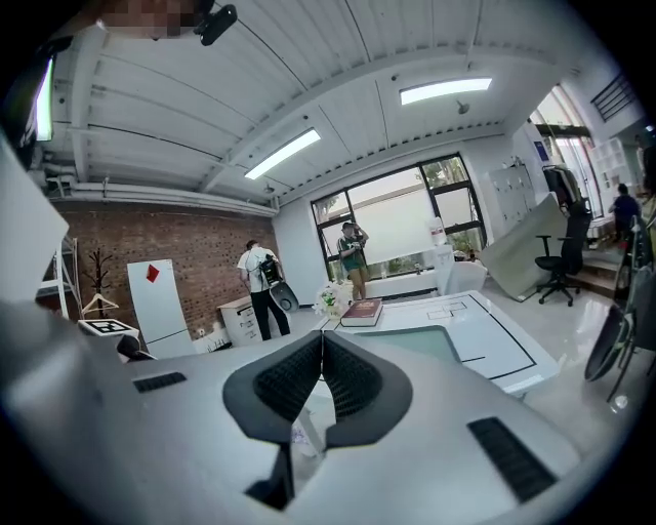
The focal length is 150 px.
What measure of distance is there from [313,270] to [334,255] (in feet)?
2.080

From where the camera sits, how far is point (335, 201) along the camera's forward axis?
11.763 feet

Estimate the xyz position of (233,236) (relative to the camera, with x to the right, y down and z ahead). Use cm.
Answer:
(-193.6, -44.9, 294.9)

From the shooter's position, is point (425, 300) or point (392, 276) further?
point (392, 276)

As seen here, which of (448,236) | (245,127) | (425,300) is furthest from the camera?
(448,236)

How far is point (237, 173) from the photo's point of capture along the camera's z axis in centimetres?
235.6

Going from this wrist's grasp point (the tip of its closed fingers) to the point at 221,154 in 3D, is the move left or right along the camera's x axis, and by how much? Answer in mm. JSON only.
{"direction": "left", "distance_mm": 1527}

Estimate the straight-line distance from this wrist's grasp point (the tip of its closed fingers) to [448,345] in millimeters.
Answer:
472

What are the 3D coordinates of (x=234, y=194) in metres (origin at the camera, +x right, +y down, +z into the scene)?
(-2.005, -1.395, 2.973)

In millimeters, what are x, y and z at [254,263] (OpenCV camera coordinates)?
(-936, 69, 1937)

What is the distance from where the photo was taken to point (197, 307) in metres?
2.039

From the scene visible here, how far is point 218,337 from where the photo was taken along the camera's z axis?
2159 millimetres

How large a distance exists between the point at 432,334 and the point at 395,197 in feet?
10.553

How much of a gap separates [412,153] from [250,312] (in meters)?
4.172

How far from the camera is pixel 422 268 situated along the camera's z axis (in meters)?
2.869

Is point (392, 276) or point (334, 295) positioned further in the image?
point (392, 276)

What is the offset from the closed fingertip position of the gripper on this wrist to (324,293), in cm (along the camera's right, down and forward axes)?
(0.1, 13.3, 67.7)

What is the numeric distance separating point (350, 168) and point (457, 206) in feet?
7.747

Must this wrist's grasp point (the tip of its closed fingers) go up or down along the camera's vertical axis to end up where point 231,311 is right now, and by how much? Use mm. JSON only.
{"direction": "down", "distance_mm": 779}

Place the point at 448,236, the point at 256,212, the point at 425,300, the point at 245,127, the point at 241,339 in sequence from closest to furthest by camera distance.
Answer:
1. the point at 425,300
2. the point at 245,127
3. the point at 241,339
4. the point at 448,236
5. the point at 256,212

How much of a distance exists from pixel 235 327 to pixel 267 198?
3.044 metres

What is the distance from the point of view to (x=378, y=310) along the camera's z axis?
68.4 cm

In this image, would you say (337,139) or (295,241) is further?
(295,241)

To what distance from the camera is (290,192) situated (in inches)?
143.54

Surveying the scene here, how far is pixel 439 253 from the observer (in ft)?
7.169

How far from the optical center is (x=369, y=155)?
2755mm

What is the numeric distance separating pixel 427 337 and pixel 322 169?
340.1cm
